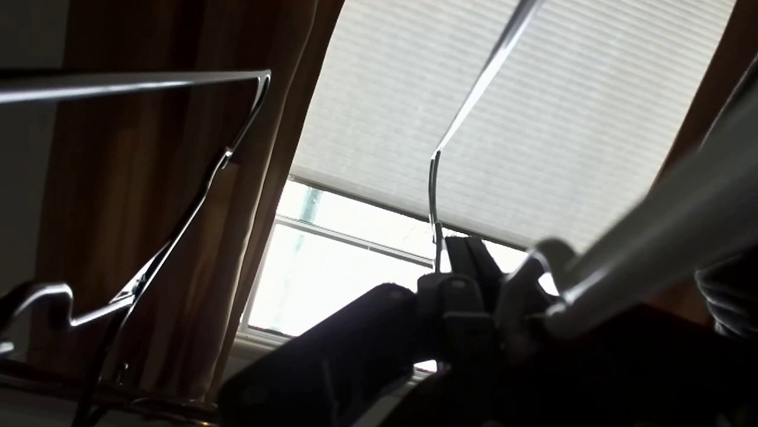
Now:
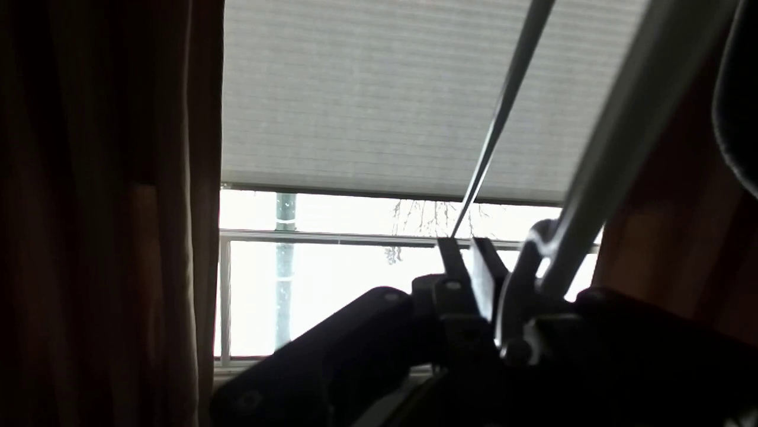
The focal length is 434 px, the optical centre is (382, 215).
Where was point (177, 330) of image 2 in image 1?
[221, 286]
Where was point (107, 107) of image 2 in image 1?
[221, 93]
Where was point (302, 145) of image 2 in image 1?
[360, 158]
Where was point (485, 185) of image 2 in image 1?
[506, 230]
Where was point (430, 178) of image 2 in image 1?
[459, 212]
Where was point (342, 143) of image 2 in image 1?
[394, 165]
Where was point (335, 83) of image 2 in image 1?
[401, 115]
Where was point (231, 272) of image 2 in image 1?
[270, 251]
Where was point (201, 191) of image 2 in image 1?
[271, 176]
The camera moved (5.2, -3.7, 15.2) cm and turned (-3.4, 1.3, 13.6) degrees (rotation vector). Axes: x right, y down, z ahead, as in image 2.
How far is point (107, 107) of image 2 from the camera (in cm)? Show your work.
Same point in image 1: (221, 93)
Lens distortion: small
Corrected for the turn = (221, 93) rotated by (3.4, -1.3, -13.6) degrees = (179, 108)
Disparity in x = 179 − 107 = 72 px
Pixels from centre = 179 − 382 = -203 px
Depth = (focal length × move right − pixels from centre × move ahead) / disparity = (434 × 5.2 − (-203) × 15.2) / 72 = (2256.8 − (-3085.6)) / 72 = 5342.4 / 72 = 74.2 cm
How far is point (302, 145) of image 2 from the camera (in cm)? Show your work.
Same point in image 1: (360, 158)
Lens distortion: small
Corrected for the turn = (360, 158) rotated by (3.4, -1.3, -13.6) degrees = (334, 140)
Disparity in x = 334 − 302 = 32 px
Pixels from centre = 334 − 382 = -48 px
Depth = (focal length × move right − pixels from centre × move ahead) / disparity = (434 × 5.2 − (-48) × 15.2) / 32 = (2256.8 − (-729.6)) / 32 = 2986.4 / 32 = 93.3 cm
